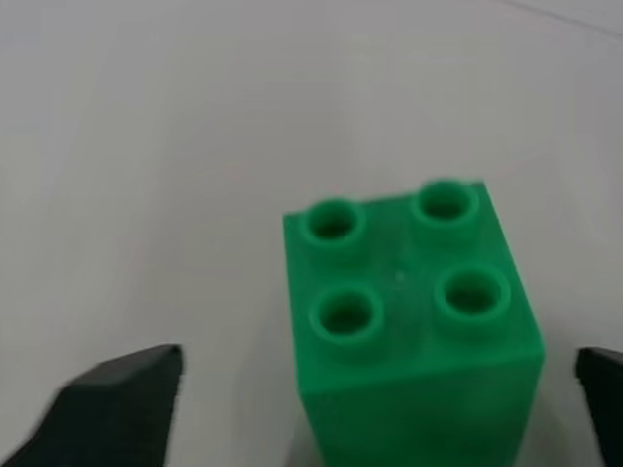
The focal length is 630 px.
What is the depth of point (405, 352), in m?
0.083
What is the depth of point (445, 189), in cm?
9.5
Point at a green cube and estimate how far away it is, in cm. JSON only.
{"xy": [408, 336], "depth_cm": 8.4}
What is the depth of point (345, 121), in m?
0.172
